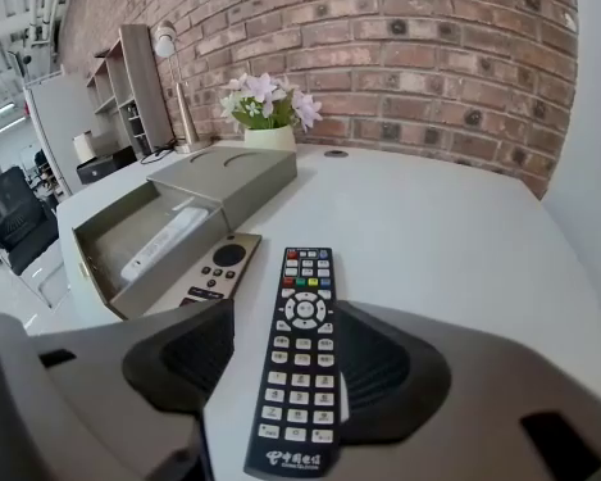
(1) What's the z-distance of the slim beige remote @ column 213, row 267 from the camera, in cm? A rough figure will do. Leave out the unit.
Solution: 18
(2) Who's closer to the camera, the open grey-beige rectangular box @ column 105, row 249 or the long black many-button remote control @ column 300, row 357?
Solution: long black many-button remote control
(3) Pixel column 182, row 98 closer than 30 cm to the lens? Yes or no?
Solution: no
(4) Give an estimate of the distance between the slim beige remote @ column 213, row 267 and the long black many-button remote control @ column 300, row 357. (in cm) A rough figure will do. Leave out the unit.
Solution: 11
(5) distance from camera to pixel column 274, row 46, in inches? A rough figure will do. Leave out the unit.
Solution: 14
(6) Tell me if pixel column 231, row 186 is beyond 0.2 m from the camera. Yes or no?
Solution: yes
